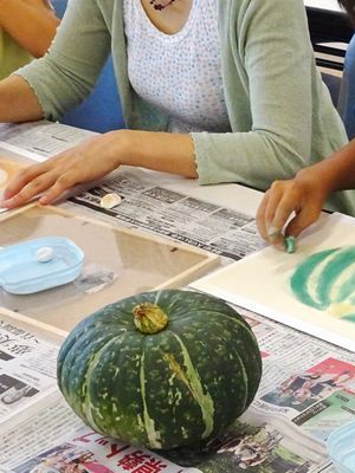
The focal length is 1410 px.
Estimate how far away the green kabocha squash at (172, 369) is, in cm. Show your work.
Edge pixels: (56, 369), (262, 369)
True size ≈ 18.5 cm
Size in the image = 262 - 56 = 206 px
Distance from the camera = focal length * true size / size in the image = 1410 * 18.5 / 206 = 126.6 cm
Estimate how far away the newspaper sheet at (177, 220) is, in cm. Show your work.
Edge pixels: (85, 188), (263, 246)
True size ≈ 23.4 cm
Size in the image = sqrt((263 - 85)^2 + (246 - 188)^2) = 187 px
Distance from the camera = focal length * true size / size in the image = 1410 * 23.4 / 187 = 176.4 cm
